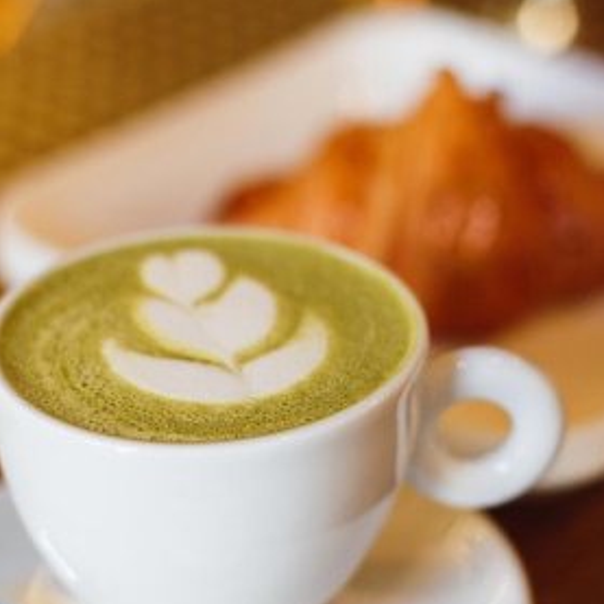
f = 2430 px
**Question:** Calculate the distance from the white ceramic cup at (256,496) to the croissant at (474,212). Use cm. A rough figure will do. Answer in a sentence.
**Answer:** It comes to 24 centimeters.

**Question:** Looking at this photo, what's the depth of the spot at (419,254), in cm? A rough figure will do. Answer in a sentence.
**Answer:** I'd say 74 centimeters.

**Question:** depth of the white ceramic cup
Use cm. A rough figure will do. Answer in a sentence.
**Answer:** That's 52 centimeters.

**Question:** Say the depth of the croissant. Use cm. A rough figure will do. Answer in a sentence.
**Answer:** I'd say 74 centimeters.

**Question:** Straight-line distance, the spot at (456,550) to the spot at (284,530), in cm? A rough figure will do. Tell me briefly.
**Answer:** Close to 7 centimeters.

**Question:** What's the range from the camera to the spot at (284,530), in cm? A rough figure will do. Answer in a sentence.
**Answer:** It's roughly 53 centimeters from the lens.

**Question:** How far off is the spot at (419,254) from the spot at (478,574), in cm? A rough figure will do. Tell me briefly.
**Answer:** Close to 19 centimeters.

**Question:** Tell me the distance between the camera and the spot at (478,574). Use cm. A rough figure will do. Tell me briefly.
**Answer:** 57 centimeters.

